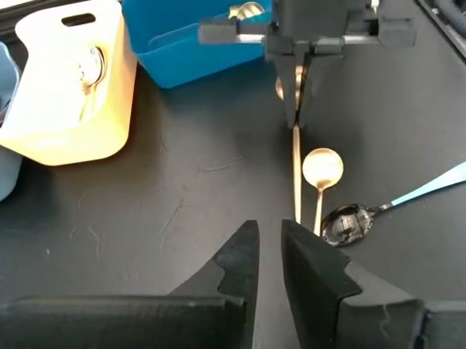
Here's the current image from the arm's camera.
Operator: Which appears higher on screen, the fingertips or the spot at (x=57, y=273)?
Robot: The fingertips
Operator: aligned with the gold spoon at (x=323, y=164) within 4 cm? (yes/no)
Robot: No
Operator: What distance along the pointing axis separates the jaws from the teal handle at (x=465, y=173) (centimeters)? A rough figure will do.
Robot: Approximately 19 cm
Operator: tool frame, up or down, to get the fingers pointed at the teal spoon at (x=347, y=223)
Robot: Down
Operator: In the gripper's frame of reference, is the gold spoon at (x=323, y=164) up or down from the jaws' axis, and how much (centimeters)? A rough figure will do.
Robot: Down: 4 cm
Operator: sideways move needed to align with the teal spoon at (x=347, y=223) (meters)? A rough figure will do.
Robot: Right: 0.09 m
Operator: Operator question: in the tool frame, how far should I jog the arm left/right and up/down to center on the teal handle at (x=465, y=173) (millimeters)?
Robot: Right: 207 mm and down: 43 mm
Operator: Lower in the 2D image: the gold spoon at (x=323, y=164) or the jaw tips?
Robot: The jaw tips
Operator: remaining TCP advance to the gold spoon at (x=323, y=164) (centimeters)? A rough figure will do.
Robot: Approximately 20 cm
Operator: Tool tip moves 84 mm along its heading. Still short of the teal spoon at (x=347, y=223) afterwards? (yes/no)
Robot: Yes
